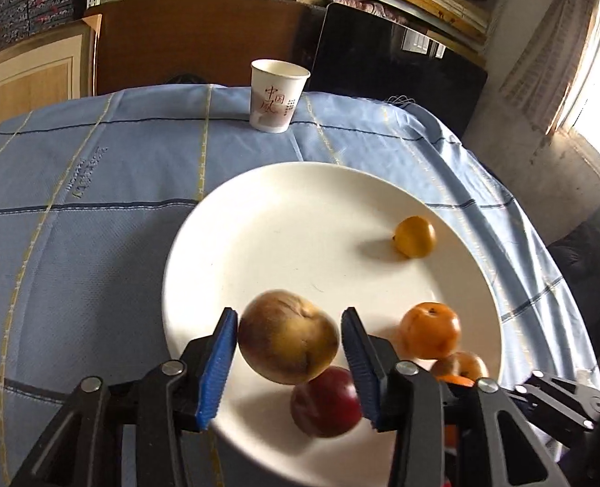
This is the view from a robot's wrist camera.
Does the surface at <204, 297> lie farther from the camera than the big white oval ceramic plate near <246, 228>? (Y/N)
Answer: N
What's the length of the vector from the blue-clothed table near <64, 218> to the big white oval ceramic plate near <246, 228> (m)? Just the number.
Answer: 0.17
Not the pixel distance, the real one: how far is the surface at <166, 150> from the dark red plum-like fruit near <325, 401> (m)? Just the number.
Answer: 0.29
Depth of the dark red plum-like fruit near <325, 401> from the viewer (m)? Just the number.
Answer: 0.12
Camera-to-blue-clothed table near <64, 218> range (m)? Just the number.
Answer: 0.18
